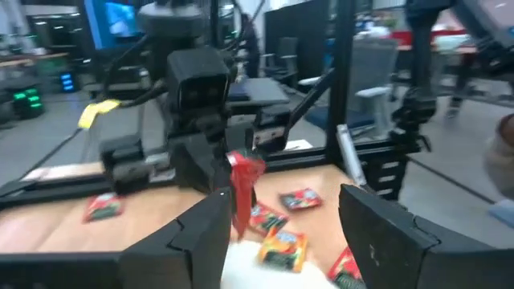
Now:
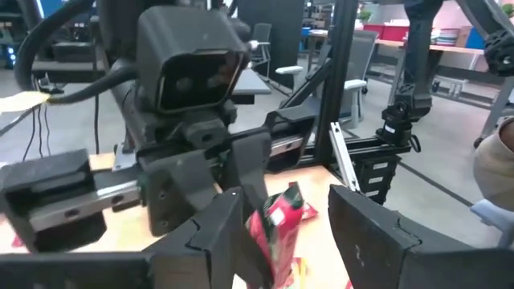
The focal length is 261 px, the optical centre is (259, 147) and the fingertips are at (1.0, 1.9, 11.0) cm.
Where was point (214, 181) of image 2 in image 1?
[211, 153]
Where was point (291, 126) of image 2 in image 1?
[274, 120]
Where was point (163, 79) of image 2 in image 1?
[180, 92]
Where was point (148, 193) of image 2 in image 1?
[173, 160]
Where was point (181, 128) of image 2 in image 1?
[194, 122]
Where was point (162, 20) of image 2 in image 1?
[179, 58]
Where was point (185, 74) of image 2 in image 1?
[194, 88]
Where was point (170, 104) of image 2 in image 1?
[186, 107]
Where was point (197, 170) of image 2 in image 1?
[200, 145]
